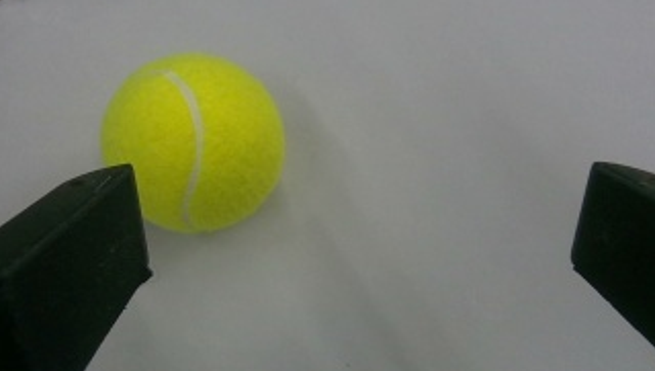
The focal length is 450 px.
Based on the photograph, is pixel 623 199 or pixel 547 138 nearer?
pixel 623 199

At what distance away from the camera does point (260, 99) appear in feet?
0.519

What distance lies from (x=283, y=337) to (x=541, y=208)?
0.129 m

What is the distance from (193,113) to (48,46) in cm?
14.1

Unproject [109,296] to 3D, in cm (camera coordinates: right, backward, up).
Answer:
(-3.8, -7.8, -1.9)

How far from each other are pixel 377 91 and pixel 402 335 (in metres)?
0.118

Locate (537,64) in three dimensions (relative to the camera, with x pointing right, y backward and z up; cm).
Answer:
(11.3, -24.0, 6.5)

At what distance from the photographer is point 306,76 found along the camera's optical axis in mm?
228

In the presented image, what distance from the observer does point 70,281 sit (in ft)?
0.223

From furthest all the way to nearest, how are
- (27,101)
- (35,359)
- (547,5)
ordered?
1. (547,5)
2. (27,101)
3. (35,359)

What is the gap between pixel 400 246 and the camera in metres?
0.193

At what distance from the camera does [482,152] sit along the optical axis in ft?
0.705

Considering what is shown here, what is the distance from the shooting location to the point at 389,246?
19.3 centimetres

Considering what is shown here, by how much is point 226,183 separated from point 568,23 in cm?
22.0

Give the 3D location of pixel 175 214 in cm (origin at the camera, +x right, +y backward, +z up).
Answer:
(-5.2, -15.1, -1.0)

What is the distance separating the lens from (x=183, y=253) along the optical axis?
187mm

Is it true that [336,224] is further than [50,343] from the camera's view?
Yes

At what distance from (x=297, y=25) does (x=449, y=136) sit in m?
0.101

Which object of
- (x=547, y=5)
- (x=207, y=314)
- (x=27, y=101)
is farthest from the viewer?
(x=547, y=5)

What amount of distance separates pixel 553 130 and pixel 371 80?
0.095 m

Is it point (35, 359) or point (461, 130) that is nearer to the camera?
point (35, 359)

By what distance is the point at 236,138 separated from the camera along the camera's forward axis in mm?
146

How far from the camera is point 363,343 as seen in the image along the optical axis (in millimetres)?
176
